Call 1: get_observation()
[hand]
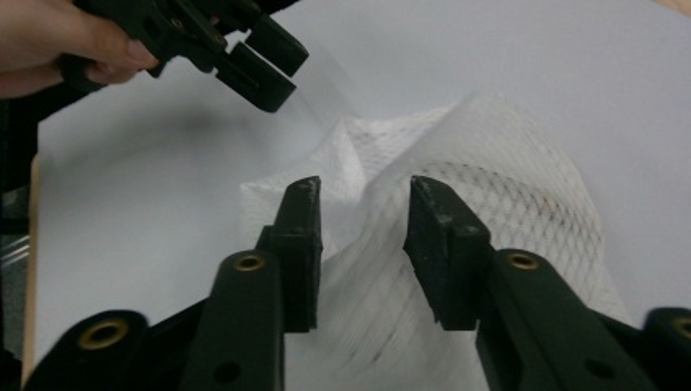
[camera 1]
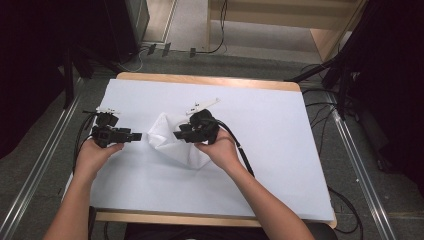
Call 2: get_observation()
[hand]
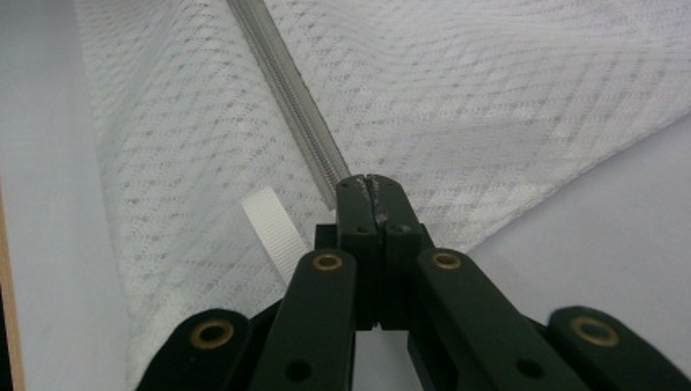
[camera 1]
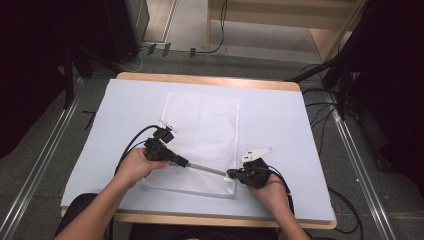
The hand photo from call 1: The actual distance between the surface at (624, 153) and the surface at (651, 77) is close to 74 mm.
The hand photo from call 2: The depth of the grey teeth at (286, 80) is 140 mm.
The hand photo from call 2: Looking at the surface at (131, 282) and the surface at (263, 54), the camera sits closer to the surface at (131, 282).
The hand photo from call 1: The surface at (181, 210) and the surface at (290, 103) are 125 mm apart.
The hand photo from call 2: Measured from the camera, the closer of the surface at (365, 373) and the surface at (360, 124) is the surface at (365, 373).
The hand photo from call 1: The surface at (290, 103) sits 304 mm from the camera.
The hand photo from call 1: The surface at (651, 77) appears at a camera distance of 241 mm.
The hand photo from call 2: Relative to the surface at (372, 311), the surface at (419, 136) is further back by 43 mm.
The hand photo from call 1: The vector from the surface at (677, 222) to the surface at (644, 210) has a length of 14 mm.
